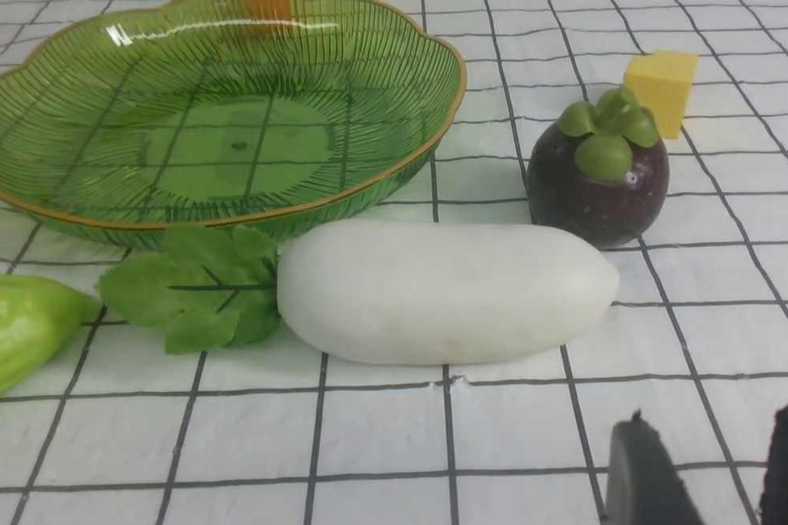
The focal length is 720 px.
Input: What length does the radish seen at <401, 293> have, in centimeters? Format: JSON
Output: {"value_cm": 20.0}
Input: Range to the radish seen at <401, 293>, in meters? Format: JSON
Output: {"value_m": 0.260}
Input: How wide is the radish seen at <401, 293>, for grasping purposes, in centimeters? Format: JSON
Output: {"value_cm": 5.6}
